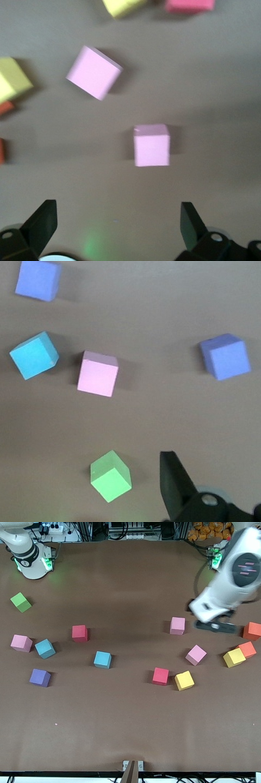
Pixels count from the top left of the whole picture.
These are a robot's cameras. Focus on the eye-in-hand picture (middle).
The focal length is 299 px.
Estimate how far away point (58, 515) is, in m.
0.680
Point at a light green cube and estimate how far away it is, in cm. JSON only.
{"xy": [110, 476], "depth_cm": 58.5}
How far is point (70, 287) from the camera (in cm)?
54.9
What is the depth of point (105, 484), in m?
0.589
